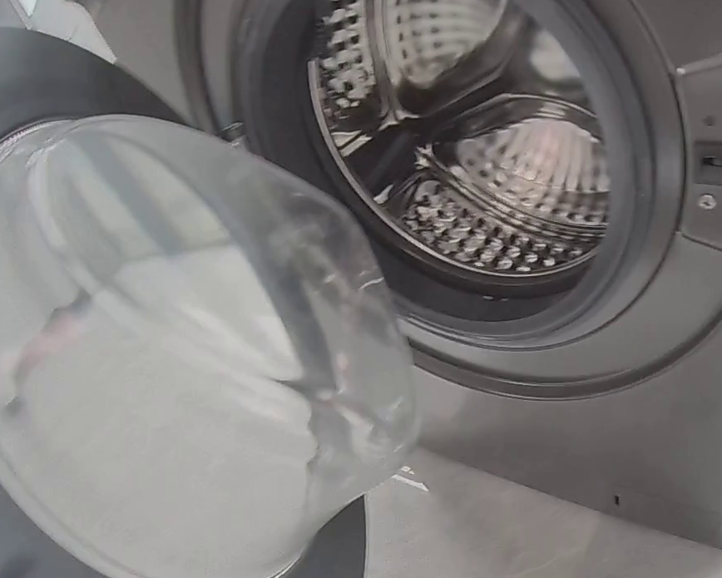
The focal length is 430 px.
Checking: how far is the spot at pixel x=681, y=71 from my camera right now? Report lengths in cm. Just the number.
15.7
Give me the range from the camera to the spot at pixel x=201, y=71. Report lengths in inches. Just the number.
13.9
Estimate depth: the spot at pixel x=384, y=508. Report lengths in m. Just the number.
0.624
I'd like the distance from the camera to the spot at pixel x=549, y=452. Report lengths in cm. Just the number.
42.1
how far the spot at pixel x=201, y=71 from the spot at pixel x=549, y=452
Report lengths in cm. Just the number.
49.4
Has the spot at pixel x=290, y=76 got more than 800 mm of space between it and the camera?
no
